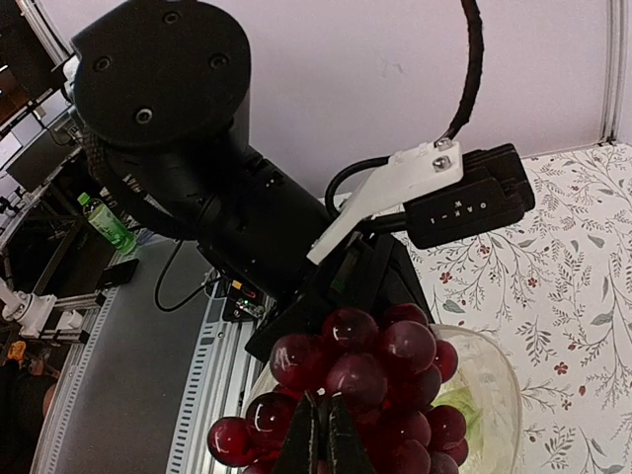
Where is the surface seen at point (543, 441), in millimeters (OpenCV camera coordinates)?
(244, 223, 258)

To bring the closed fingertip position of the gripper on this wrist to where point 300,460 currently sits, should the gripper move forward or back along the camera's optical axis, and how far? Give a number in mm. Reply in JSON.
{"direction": "back", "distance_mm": 33}

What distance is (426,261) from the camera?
1.595 ft

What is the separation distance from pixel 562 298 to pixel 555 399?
135 millimetres

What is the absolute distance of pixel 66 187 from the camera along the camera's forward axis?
9.765 ft

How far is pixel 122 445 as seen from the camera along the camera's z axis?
43.4 cm

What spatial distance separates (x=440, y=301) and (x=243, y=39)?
1.369 feet

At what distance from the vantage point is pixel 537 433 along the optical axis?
26.8 centimetres

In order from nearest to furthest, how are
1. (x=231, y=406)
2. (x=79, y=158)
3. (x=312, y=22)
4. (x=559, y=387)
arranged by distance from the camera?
(x=559, y=387)
(x=231, y=406)
(x=312, y=22)
(x=79, y=158)

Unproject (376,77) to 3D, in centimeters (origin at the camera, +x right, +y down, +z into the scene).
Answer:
(10.3, -27.2, 53.4)

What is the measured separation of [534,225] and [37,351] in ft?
9.11

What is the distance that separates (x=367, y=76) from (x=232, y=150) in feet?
1.63

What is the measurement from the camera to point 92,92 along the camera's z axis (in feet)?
0.27

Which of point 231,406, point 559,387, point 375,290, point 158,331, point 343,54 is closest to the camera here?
point 375,290

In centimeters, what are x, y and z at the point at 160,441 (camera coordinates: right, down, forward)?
(-24.7, 32.6, 42.2)

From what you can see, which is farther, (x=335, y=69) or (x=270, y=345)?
(x=335, y=69)

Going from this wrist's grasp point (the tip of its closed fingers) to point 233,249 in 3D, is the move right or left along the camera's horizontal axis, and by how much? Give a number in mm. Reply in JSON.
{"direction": "left", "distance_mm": 41}

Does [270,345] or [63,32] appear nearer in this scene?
[270,345]

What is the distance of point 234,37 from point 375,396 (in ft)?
0.39

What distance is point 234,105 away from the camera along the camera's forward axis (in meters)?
0.09

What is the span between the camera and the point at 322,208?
17.1cm

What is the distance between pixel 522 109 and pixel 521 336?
0.43 meters

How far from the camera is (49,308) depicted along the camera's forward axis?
79.2cm

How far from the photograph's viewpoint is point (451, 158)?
11.8cm

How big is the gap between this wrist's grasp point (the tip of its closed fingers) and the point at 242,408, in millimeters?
399

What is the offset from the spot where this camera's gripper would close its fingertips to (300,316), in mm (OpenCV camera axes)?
(-8, -21, 36)

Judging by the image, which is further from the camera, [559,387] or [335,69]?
[335,69]
